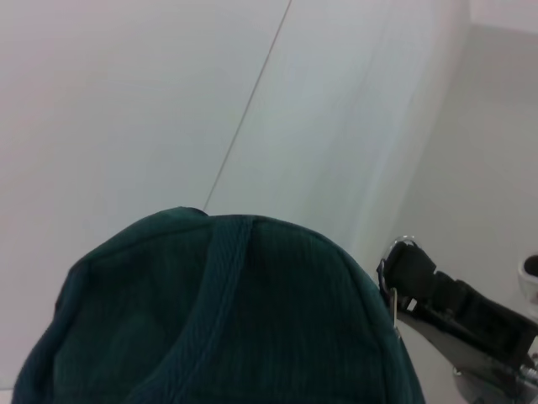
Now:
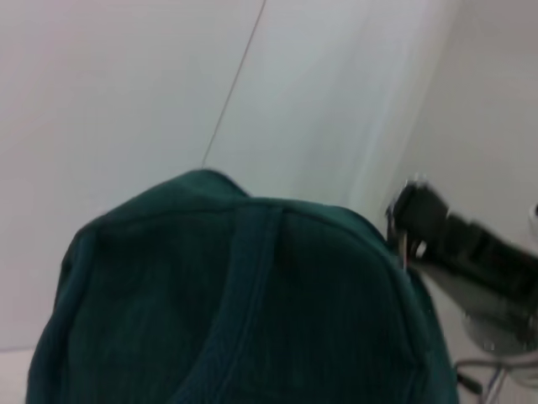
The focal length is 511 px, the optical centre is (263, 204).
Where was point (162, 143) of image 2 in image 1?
[166, 186]
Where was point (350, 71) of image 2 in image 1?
[350, 120]
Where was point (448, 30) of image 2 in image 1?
[447, 83]
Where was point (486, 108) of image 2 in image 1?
[485, 159]
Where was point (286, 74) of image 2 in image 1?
[287, 123]
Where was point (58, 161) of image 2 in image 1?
[66, 201]
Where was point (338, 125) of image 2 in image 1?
[338, 172]
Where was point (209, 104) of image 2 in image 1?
[213, 150]
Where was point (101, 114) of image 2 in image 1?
[109, 158]
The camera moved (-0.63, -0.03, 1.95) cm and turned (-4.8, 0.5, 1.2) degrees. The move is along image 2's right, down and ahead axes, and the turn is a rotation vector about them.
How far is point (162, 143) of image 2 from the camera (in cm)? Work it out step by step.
In image 1: (166, 186)
Lens distortion: small
Without the rotation = (166, 186) rotated by (4.8, -0.5, -1.2) degrees = (160, 145)
Parallax in x = 160 - 162 = -2 px, too small to triangulate
Depth: about 56.8 cm
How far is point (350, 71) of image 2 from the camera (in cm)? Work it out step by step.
In image 1: (350, 120)
Lens distortion: small
Without the rotation = (350, 120) rotated by (4.8, -0.5, -1.2) degrees = (345, 74)
Parallax in x = 345 - 350 = -5 px, too small to triangulate
Depth: about 93.7 cm
